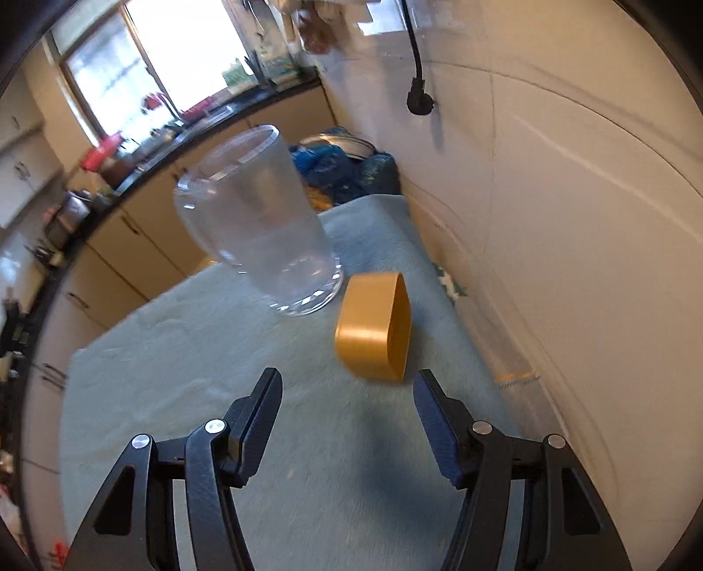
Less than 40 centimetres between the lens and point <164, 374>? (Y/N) Y
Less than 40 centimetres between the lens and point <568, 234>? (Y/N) Y
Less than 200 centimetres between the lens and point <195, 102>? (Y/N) Y
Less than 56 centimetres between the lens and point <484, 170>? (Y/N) Y
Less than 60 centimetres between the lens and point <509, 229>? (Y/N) Y
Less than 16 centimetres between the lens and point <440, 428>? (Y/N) Y
